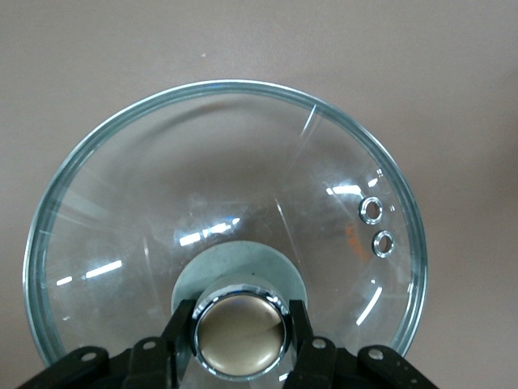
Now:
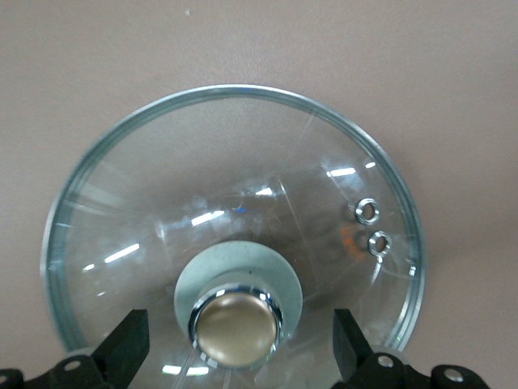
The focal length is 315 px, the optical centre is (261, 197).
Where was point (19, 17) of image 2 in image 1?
[65, 52]
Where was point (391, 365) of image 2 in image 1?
on the gripper
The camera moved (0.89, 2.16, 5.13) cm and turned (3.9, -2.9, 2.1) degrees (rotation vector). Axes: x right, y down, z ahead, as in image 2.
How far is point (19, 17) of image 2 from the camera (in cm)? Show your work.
Match in image 1: (65, 52)
Lens distortion: small
Without the rotation = (65, 52) rotated by (-3.9, 2.9, -2.1) degrees = (87, 88)
Disparity in y = 88 - 17 = 71 px
Pixels from centre = 88 - 197 = -109 px
Depth = (focal length * move down - pixels from centre * move ahead) / disparity = (315 * 2.16 - (-109) * 5.13) / 71 = (680.4 - (-559.17)) / 71 = 1239.57 / 71 = 17.5 cm
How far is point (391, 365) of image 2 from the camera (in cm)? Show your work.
Match in image 1: it moves with the camera, so can't triangulate
Depth ≈ 10.1 cm
